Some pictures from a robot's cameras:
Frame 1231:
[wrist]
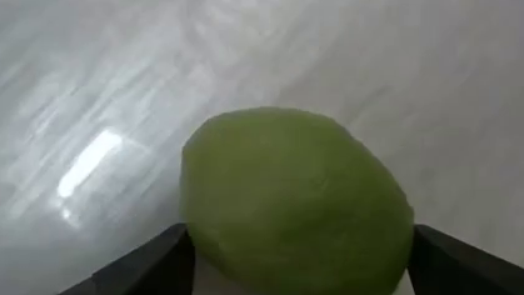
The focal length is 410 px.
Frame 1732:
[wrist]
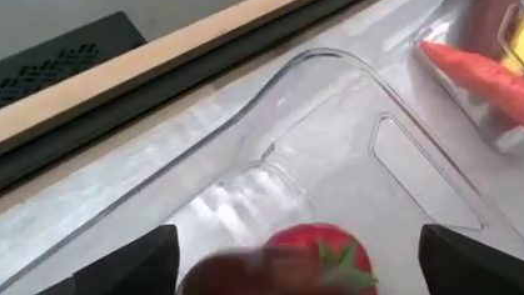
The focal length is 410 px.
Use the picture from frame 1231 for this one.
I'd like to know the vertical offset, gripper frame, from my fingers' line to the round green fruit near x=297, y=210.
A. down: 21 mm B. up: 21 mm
B.
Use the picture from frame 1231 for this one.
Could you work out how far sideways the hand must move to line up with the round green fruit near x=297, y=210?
Left: 3 mm.
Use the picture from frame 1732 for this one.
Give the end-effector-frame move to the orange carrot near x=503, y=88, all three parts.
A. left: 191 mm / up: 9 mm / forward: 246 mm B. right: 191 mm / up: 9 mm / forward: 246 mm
B.
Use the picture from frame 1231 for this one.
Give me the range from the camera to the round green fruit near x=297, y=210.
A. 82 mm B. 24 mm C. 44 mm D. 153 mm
A.
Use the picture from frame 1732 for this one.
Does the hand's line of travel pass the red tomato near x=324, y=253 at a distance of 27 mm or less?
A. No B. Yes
A.
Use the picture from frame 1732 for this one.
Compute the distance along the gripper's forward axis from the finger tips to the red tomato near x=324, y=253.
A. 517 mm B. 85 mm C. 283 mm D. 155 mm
B.
